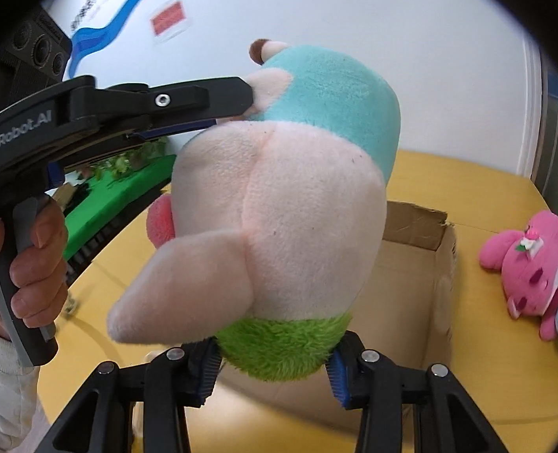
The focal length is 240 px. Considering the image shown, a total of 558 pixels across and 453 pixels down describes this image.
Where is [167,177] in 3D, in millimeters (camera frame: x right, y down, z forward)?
(-618, -284, 1249)

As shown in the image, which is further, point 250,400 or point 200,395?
point 250,400

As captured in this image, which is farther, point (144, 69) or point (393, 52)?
point (144, 69)

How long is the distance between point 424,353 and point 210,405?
31.5 centimetres

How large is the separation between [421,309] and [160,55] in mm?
1354

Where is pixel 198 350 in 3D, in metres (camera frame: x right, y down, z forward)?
(-0.032, 0.048, 0.083)

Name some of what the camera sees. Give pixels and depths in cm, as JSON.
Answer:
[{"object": "cardboard box", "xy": [428, 271], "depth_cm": 37.8}]

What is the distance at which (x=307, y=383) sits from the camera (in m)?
0.282

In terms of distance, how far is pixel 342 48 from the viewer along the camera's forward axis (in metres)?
0.663

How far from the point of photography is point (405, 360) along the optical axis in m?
0.270

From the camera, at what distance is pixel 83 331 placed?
405 millimetres

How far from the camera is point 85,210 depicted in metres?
0.996

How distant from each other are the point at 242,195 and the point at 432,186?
0.692 metres

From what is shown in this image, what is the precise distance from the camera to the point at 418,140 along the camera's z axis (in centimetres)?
77.0

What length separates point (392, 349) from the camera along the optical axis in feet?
0.948

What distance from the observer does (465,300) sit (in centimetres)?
30.8

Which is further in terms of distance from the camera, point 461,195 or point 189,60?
point 189,60

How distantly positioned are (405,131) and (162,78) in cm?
111.7
